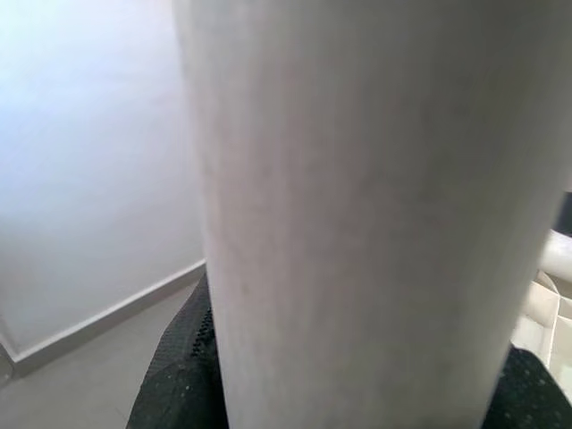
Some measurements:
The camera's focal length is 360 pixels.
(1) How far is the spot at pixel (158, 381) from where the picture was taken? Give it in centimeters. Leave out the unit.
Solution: 6.1
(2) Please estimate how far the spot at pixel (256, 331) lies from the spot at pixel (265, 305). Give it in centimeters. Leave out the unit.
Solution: 0.6
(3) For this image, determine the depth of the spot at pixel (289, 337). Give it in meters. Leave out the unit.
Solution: 0.061
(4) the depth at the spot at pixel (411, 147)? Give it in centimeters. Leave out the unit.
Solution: 4.9
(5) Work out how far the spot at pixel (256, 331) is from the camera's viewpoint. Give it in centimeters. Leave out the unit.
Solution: 6.3
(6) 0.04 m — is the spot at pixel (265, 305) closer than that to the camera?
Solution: No.
